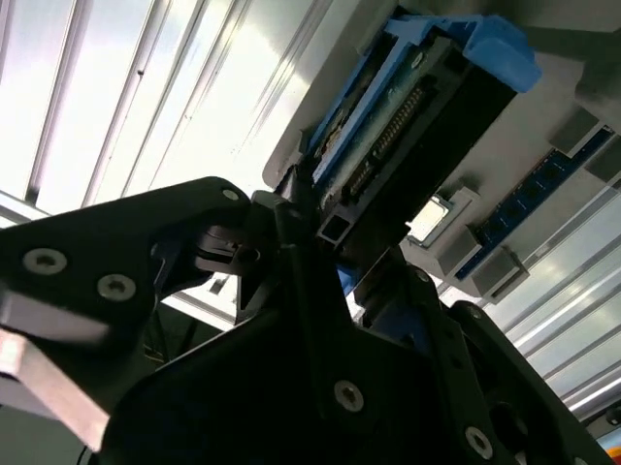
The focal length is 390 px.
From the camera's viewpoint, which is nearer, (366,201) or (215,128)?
(366,201)

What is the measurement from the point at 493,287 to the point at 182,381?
273 millimetres

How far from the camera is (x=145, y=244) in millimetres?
79

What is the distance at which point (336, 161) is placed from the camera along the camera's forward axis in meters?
0.148

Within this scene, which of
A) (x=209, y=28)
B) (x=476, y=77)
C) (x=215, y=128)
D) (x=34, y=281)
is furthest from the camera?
(x=215, y=128)

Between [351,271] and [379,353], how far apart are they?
4.7 centimetres

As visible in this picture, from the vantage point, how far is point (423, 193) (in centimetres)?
11.3

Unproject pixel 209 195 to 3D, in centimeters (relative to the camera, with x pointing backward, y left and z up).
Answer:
(-10.4, 2.7, 1.0)

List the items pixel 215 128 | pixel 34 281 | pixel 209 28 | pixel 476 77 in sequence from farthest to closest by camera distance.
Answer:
1. pixel 215 128
2. pixel 209 28
3. pixel 476 77
4. pixel 34 281

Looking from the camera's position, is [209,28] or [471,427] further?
[209,28]

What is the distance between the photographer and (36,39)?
9.37 inches

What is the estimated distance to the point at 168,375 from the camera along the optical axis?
62mm

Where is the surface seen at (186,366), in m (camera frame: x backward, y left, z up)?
(-0.064, 0.020, -0.023)

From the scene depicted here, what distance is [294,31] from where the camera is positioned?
230 millimetres

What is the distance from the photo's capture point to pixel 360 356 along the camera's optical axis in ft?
0.238

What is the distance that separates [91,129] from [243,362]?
0.260m

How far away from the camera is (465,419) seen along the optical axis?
0.229 feet

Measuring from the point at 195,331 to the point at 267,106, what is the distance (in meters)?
1.251

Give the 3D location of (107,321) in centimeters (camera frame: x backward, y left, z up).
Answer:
(-6.1, 3.2, -1.5)

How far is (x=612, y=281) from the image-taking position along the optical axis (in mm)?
313

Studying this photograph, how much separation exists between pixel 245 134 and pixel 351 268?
16.8 cm

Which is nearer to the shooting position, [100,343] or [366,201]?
[100,343]

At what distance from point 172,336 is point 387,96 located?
4.557 ft
